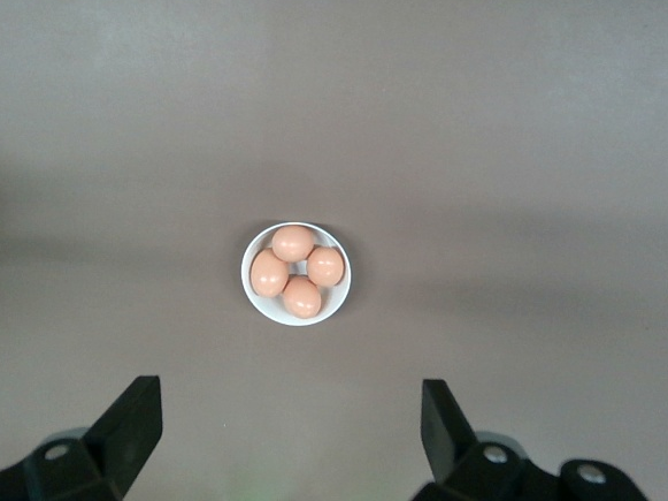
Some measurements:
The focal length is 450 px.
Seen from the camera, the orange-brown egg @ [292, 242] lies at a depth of 18.3 inches.
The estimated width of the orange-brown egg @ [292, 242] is 1.7 inches.
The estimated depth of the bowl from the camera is 19.8 inches.
